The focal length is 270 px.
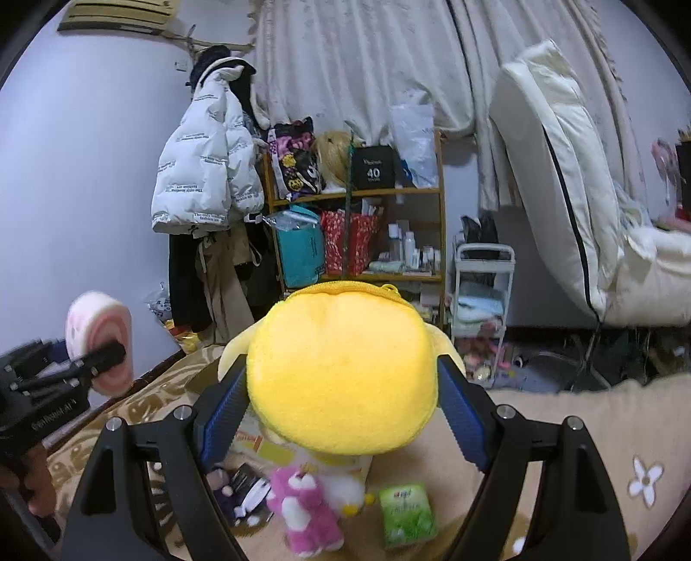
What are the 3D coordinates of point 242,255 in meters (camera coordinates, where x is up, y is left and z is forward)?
(0.139, 0.458, 1.124)

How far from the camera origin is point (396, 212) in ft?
3.90

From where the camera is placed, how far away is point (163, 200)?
0.70 meters

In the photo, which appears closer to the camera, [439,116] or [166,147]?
[166,147]

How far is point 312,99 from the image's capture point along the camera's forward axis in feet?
3.34

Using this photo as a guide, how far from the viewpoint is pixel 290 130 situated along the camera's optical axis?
2.918ft

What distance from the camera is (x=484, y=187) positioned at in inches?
36.67

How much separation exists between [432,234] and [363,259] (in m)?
0.35

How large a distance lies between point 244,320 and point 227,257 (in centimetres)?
29.8

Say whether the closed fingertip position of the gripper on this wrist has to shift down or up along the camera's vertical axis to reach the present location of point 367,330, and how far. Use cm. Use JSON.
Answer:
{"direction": "up", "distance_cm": 1.9}

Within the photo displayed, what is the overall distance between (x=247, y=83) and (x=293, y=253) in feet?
2.87

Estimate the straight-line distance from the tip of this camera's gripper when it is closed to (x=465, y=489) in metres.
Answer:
0.28

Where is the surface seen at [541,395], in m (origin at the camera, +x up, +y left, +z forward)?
(-0.196, -0.352, 0.349)

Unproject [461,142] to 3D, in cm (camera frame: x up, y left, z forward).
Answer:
(63.0, -51.2, 96.0)

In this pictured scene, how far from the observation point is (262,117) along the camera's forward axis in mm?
1051

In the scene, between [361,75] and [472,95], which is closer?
[472,95]

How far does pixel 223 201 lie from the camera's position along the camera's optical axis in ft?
2.70

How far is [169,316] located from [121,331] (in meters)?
1.10

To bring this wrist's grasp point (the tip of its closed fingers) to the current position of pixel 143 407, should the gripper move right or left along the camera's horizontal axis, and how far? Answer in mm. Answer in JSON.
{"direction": "left", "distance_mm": 409}

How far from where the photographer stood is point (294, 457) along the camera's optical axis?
0.26 metres

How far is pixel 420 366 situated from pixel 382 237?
1.08 m

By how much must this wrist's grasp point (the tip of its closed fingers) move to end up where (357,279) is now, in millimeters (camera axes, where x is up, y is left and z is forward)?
(64, -50, 907)

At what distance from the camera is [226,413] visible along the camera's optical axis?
7.3 cm

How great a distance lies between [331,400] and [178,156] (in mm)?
986

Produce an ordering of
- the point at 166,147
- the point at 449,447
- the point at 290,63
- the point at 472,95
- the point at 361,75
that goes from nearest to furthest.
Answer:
the point at 449,447 → the point at 166,147 → the point at 472,95 → the point at 361,75 → the point at 290,63

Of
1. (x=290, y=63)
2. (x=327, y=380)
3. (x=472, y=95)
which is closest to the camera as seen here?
(x=327, y=380)

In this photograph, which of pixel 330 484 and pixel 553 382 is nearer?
pixel 330 484
